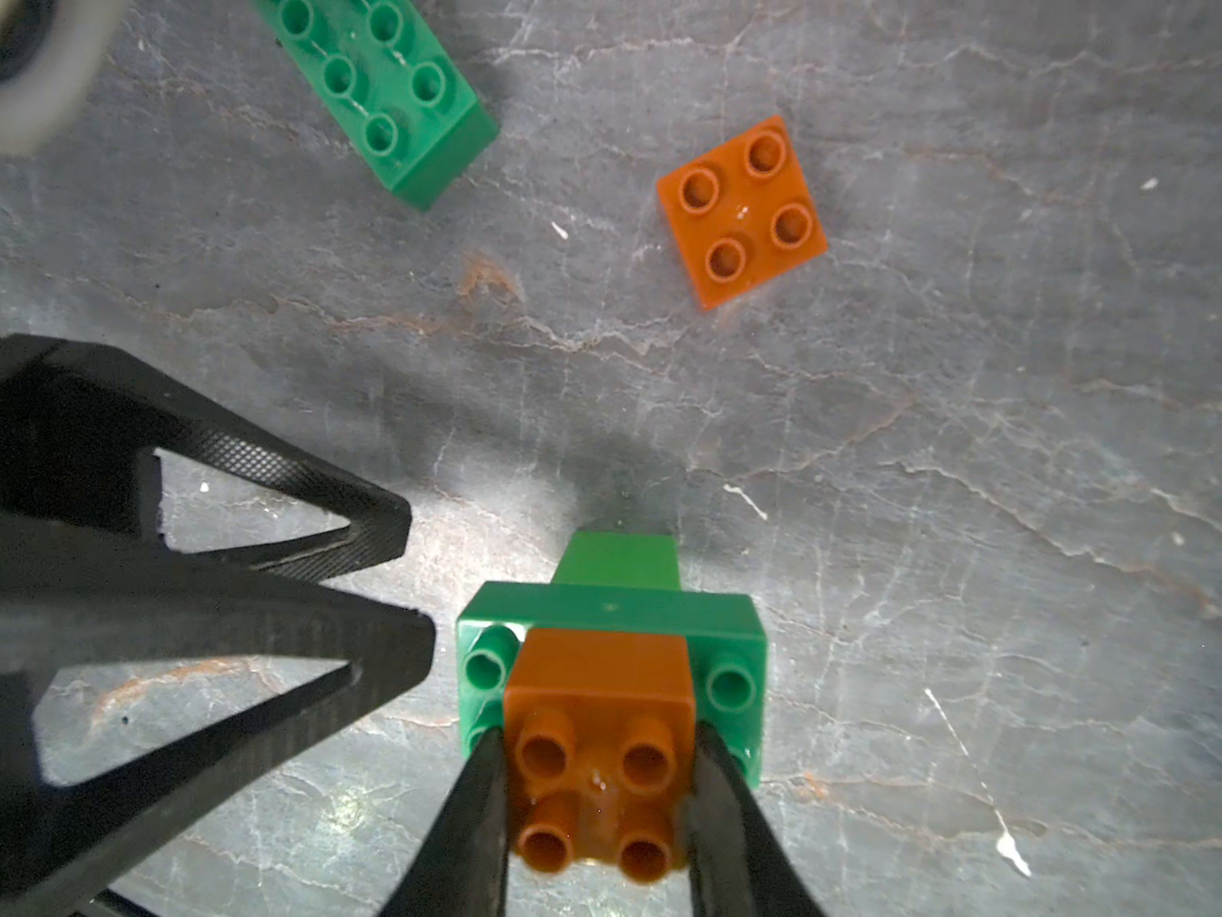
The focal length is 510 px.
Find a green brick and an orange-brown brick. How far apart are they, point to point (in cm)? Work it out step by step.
Green brick: pixel (365, 49), depth: about 12.7 cm
Orange-brown brick: pixel (599, 692), depth: about 8.4 cm
Offset across the image: about 14.3 cm
Depth offset = 12.7 - 8.4 = 4.3 cm
Straight-line distance = sqrt(offset across the image^2 + depth offset^2) = sqrt(14.3^2 + 4.3^2) = 14.9 cm
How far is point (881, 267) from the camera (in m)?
0.14
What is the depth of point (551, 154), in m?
0.14
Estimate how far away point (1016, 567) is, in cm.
14.7
